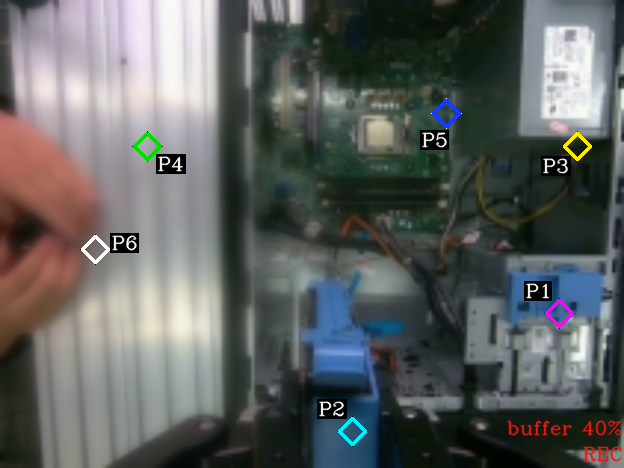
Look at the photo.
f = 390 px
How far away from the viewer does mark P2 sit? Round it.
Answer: Roughly 12 centimeters.
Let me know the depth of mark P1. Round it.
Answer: Roughly 34 centimeters.
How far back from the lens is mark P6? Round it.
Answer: Roughly 50 centimeters.
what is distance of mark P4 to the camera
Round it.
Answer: Roughly 49 centimeters.
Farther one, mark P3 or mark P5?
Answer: Mark P5.
